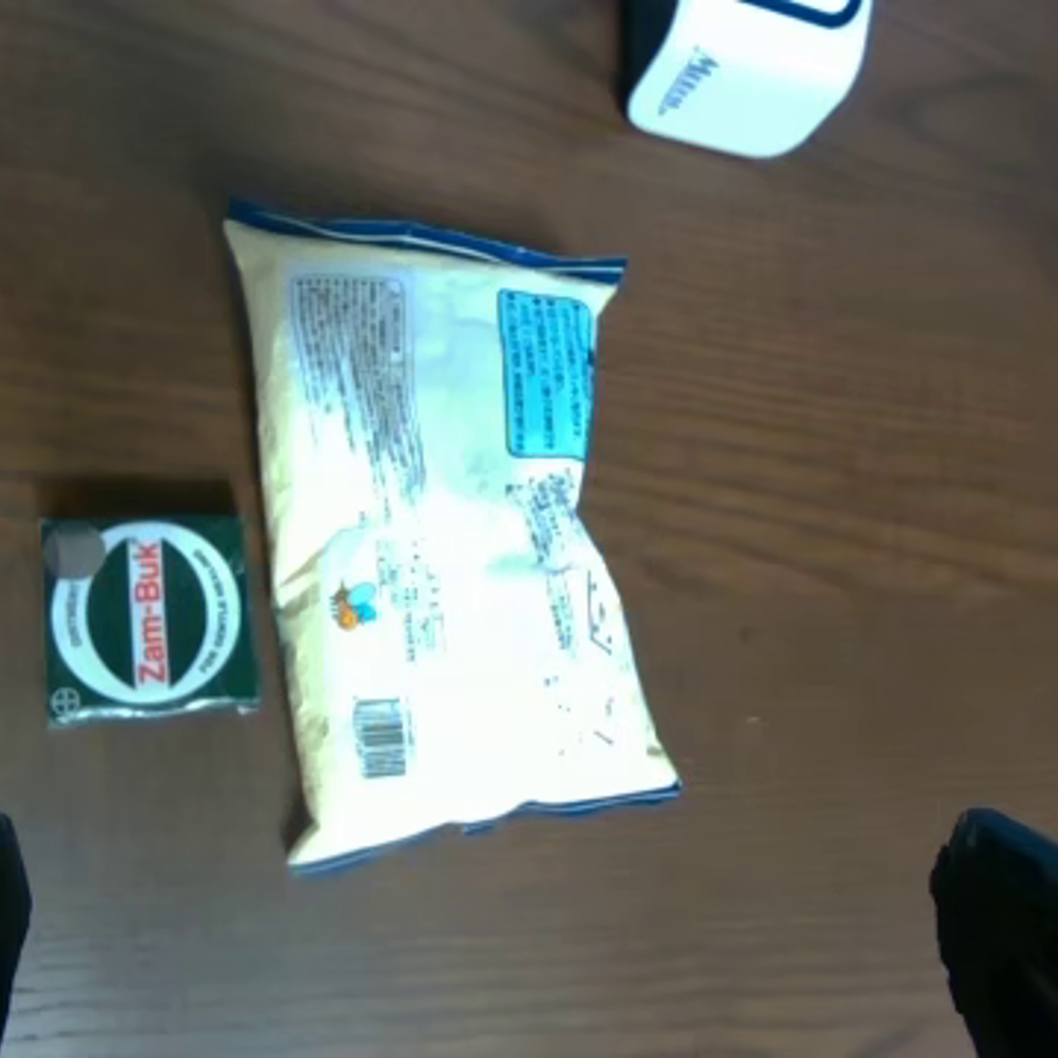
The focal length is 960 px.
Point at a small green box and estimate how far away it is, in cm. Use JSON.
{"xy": [148, 574], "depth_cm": 29.5}
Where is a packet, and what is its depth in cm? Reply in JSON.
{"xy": [468, 700], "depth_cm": 30.3}
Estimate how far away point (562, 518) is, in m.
0.303
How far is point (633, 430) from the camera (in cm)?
39.3
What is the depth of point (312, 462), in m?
0.303
